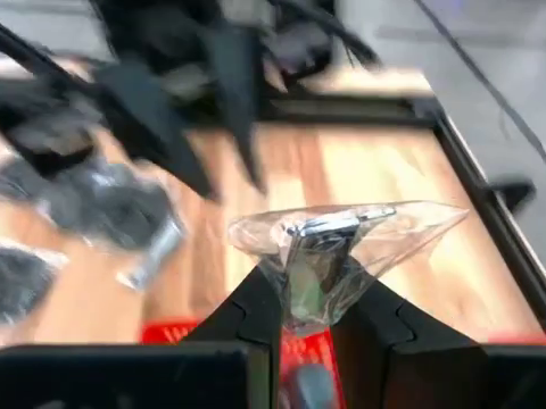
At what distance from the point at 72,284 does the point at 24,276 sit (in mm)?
44

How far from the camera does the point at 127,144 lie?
180 millimetres

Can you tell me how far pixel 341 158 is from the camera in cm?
51.5

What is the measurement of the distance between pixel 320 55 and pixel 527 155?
228.6cm

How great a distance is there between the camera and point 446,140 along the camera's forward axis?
54.7cm

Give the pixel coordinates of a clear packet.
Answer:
(332, 244)

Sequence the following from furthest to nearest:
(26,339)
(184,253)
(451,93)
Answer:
1. (451,93)
2. (184,253)
3. (26,339)

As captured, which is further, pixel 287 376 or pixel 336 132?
pixel 336 132

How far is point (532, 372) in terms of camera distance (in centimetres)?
3.5

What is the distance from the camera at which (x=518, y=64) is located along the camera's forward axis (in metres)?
2.762

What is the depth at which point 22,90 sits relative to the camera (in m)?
0.178

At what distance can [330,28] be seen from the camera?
0.659 ft

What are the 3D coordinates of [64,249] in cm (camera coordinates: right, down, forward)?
(-21.6, 4.6, 37.6)

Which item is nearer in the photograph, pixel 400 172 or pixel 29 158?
pixel 29 158

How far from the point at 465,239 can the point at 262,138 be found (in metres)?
0.296

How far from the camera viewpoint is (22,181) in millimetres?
417

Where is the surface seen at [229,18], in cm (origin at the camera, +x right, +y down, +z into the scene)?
(-2.1, -8.8, 17.4)

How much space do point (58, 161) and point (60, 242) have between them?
0.219m
